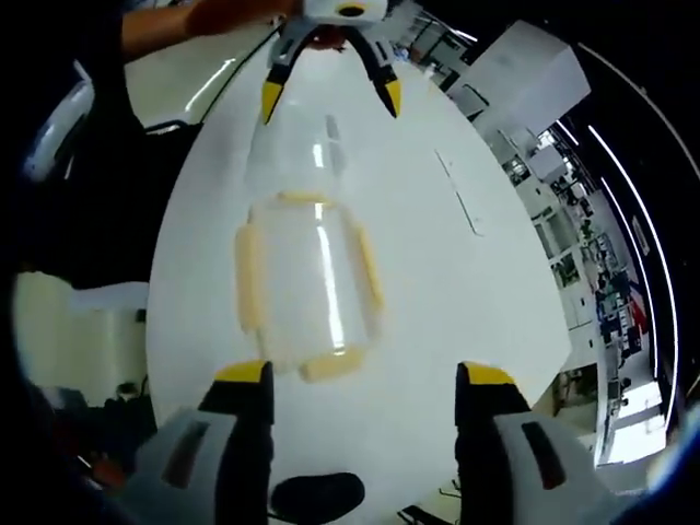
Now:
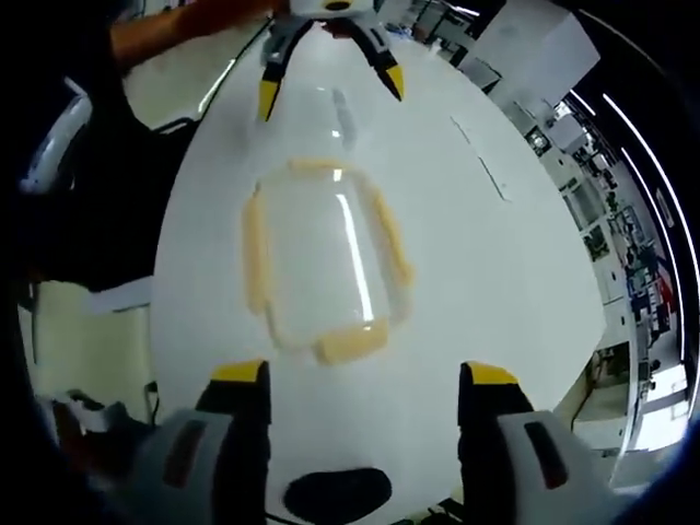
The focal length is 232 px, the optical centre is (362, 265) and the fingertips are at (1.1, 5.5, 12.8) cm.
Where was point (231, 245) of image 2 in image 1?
[224, 267]
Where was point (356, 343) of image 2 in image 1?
[333, 365]
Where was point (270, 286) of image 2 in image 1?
[260, 307]
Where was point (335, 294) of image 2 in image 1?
[316, 320]
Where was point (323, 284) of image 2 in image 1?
[306, 311]
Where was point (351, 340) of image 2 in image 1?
[329, 361]
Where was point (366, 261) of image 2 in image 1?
[346, 292]
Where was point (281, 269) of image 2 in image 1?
[270, 294]
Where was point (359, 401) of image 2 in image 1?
[336, 415]
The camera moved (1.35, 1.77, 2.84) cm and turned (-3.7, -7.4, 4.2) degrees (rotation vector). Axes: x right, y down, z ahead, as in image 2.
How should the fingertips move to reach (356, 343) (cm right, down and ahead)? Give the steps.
Match in image 1: (333, 365)
Lens distortion: too large to triangulate
Estimated depth ≈ 20.8 cm
Right of the camera ≈ -0.6 cm
Down from the camera ≈ 7.3 cm
Offset = (right, down, depth) - fingertips = (-0.6, 7.3, 20.8) - (1.1, 5.5, 12.8) = (-1.7, 1.8, 8.0) cm
If I closed now, would that point be between the fingertips? no
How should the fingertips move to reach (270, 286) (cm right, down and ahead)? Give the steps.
Match in image 1: (260, 307)
Lens distortion: too large to triangulate
Estimated depth ≈ 20.3 cm
Right of the camera ≈ -8.5 cm
Down from the camera ≈ 1.9 cm
Offset = (right, down, depth) - fingertips = (-8.5, 1.9, 20.3) - (1.1, 5.5, 12.8) = (-9.6, -3.6, 7.5) cm
If I closed now, would that point be between the fingertips? no
